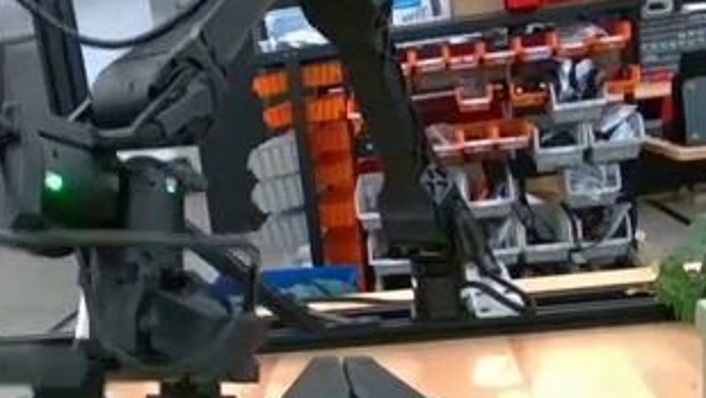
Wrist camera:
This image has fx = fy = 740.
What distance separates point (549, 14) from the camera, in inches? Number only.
91.0

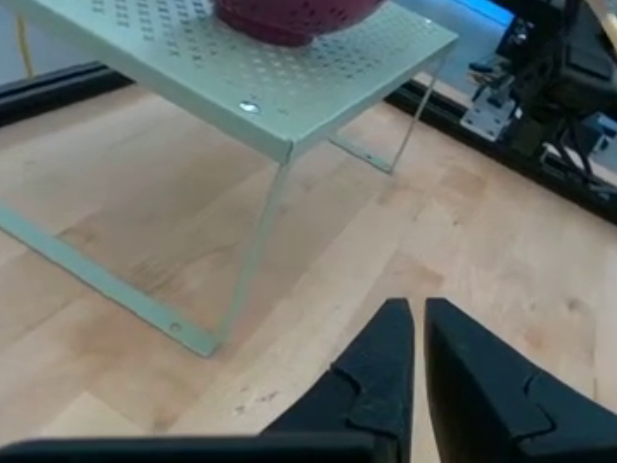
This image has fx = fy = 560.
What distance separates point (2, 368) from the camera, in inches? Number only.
11.6

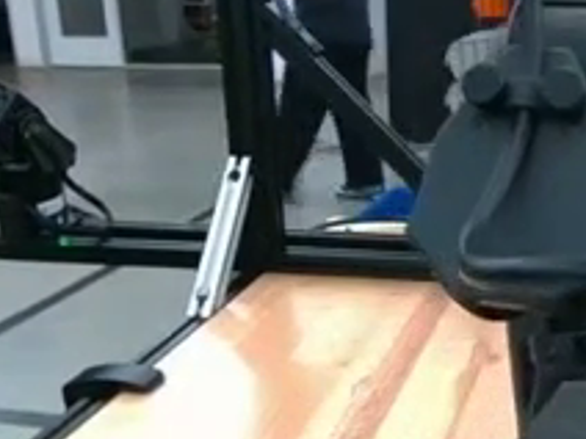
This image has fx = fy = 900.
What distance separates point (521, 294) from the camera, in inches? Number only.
9.6

